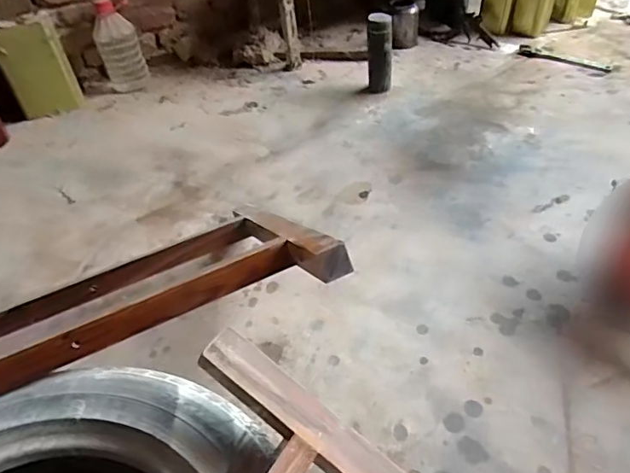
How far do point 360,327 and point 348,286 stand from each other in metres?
0.092

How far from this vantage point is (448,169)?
1149 millimetres

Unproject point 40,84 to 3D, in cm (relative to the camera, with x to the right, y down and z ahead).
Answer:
(-75.9, -42.4, 144.3)

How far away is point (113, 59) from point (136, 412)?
1.233m

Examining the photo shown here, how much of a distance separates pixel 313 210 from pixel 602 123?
30.95 inches

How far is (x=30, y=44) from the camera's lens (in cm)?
138.7

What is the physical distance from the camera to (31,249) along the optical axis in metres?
1.075

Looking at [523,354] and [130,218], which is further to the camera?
[130,218]

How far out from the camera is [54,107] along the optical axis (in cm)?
149.8

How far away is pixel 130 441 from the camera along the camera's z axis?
569 mm

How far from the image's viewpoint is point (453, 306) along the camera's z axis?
0.878 m

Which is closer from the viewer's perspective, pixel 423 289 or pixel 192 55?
pixel 423 289

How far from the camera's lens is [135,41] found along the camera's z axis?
1.485m

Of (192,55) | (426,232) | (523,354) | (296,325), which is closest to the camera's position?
(523,354)

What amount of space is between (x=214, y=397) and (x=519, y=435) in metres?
0.436

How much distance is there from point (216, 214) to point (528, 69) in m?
1.006

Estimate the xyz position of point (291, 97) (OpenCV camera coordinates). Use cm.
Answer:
(-6.6, -39.7, 143.9)

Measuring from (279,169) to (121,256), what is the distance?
0.396 metres

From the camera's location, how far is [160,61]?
1.665 m

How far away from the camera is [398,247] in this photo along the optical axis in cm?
98.8

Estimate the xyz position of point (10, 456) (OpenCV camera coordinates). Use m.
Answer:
(-0.333, 0.241, 0.582)

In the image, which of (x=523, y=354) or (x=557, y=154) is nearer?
(x=523, y=354)

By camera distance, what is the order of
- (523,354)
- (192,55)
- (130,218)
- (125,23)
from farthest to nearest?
(192,55) > (125,23) > (130,218) > (523,354)
